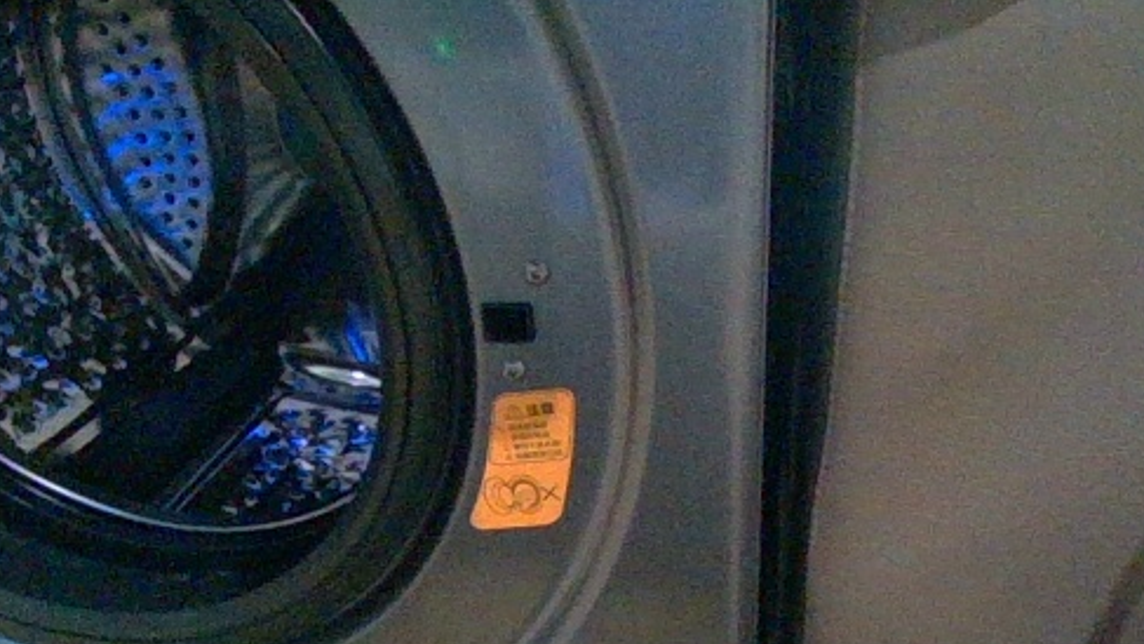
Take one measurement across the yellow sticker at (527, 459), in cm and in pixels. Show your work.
True size ≈ 3.3 cm
Edge pixels: (487, 452), (573, 469)
Apparent size = √((573 - 487)² + (469 - 452)²) = 88 px
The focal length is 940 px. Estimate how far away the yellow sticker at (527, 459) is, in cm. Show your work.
Distance = focal length · true size / apparent size = 940 · 3.3 / 88 = 35.2 cm
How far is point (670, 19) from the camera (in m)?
0.268
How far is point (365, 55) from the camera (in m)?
0.293
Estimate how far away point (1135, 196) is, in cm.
30.0
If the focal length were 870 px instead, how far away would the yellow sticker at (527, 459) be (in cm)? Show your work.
Distance = focal length · true size / apparent size = 870 · 3.3 / 88 = 32.6 cm
